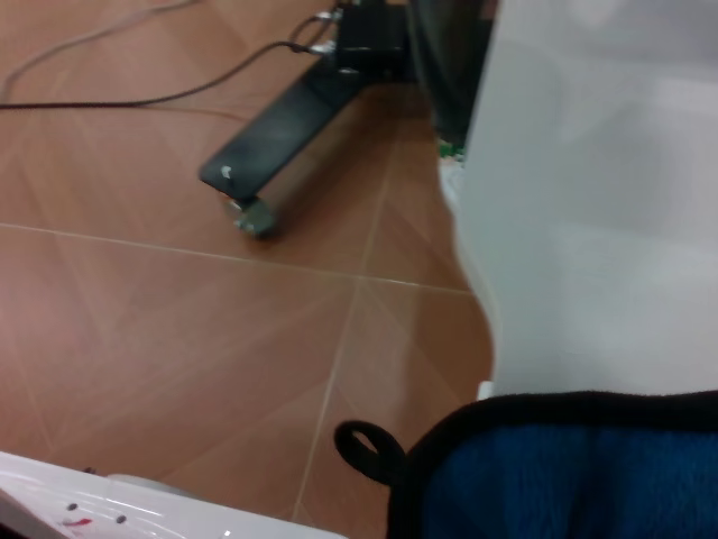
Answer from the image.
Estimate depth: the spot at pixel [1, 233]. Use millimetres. 672
